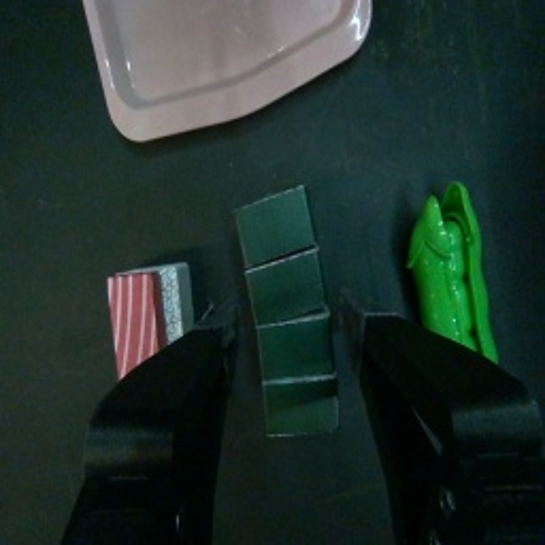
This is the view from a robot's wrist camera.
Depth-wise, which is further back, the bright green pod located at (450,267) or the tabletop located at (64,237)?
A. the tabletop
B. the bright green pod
A.
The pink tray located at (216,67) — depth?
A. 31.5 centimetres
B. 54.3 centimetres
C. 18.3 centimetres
C.
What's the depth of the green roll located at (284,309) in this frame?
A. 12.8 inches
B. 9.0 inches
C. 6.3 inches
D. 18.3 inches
C.
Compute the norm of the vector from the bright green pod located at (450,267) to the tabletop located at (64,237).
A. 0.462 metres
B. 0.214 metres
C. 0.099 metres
B.
